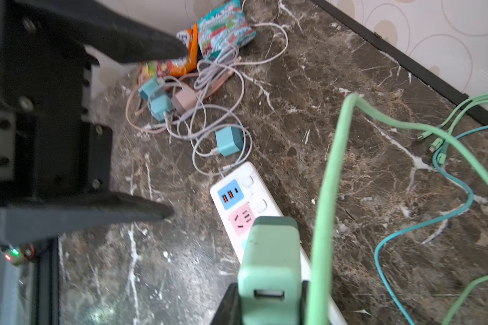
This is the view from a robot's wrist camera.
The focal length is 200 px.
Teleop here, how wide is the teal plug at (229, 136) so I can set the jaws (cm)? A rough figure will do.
About 5 centimetres
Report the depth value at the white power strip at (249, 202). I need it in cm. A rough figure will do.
About 29 centimetres
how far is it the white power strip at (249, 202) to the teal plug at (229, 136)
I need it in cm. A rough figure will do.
About 12 centimetres
